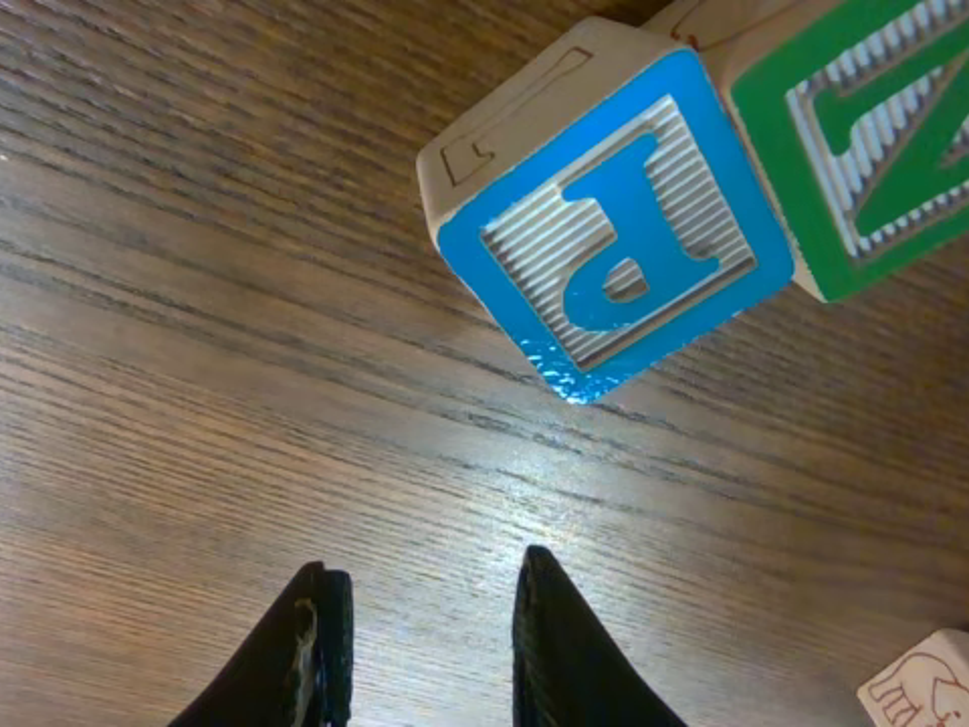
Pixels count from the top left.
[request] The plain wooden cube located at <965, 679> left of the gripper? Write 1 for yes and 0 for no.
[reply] 0
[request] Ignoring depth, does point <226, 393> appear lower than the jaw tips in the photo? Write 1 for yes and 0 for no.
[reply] 0.
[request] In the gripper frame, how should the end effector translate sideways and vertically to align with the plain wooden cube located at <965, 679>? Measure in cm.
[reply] Right by 12.6 cm, down by 5.6 cm.
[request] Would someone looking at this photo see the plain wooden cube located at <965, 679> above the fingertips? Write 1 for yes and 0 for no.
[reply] 0.
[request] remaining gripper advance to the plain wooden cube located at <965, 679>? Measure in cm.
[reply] Roughly 2.9 cm.
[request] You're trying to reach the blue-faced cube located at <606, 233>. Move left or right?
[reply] Right.
